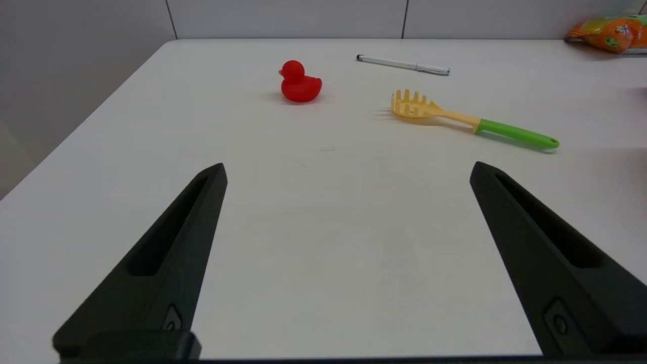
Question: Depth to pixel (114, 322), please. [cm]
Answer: 6.1 cm

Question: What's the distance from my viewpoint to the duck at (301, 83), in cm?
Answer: 39.1 cm

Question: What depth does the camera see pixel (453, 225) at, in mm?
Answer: 252 mm

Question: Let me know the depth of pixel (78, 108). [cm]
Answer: 65.4 cm

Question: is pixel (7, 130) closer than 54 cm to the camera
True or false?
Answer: false

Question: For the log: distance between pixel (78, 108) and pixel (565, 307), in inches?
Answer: 32.6 in

